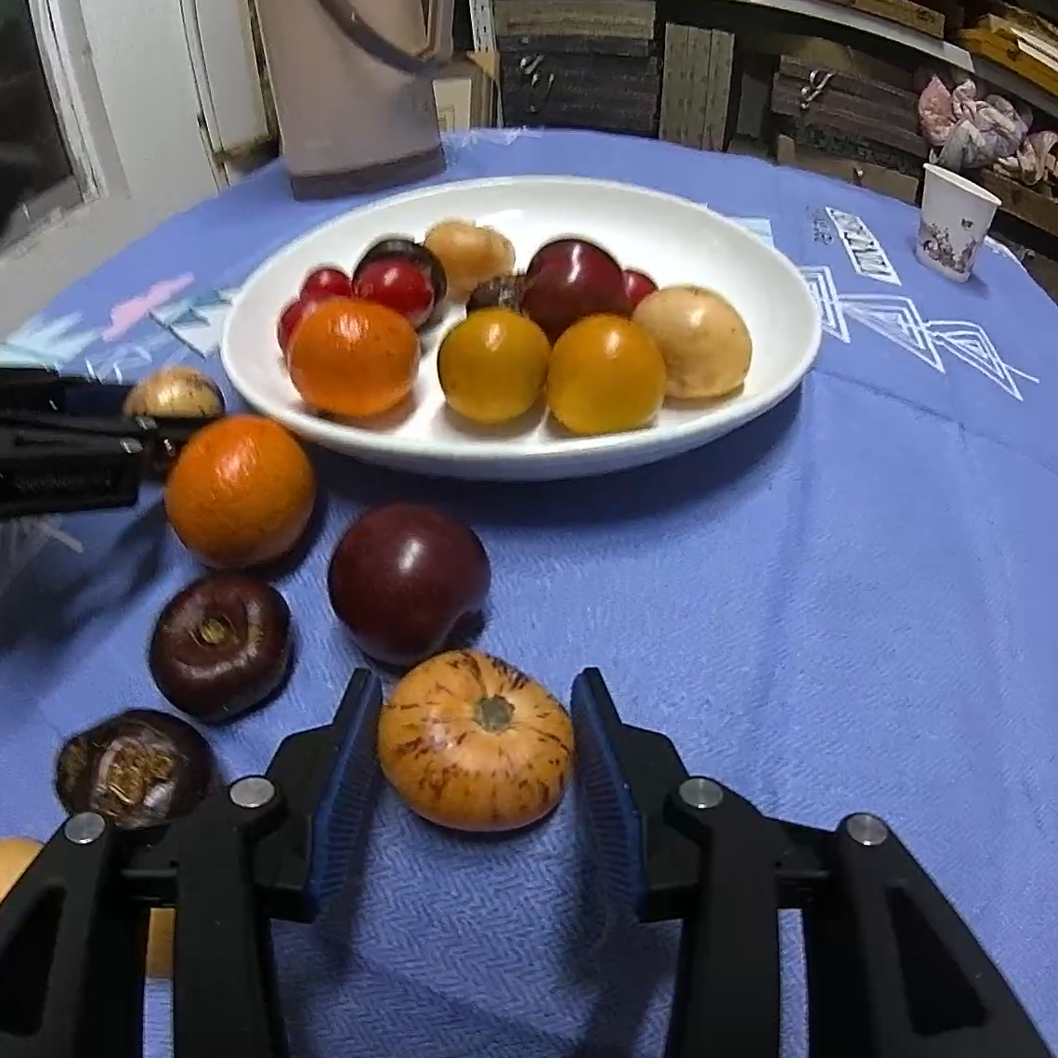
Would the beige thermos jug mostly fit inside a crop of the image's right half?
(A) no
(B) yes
A

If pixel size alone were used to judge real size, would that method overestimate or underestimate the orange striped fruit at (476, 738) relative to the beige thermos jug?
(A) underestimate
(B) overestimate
B

